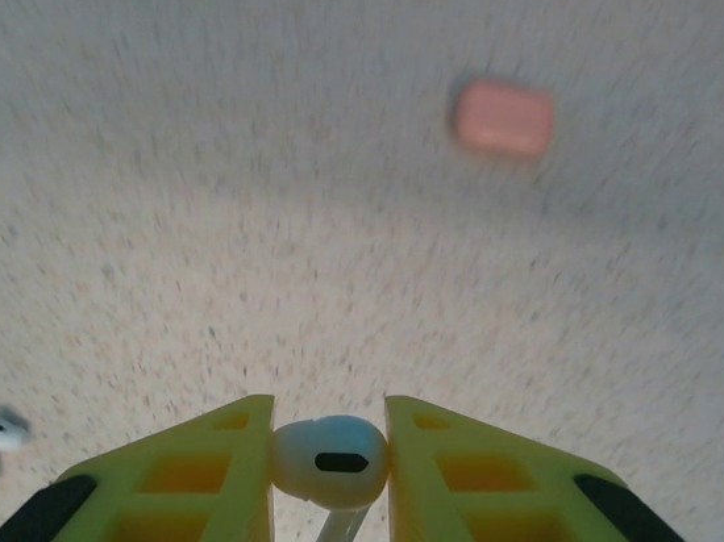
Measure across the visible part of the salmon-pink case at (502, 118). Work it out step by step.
True size ≈ 6.3 cm
Opposite edges: (450, 108), (552, 129)
Size in the image = √((552 - 450)² + (129 - 108)²) = 104 px
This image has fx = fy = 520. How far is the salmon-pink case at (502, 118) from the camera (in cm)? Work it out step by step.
Distance from the camera = focal length × true size / size in the image = 520 × 6.3 / 104 = 31.5 cm
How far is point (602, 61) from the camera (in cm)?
34.4
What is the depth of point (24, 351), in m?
0.292
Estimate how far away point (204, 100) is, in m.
0.330
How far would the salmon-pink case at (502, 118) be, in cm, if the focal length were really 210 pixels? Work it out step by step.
Distance from the camera = focal length × true size / size in the image = 210 × 6.3 / 104 = 12.7 cm
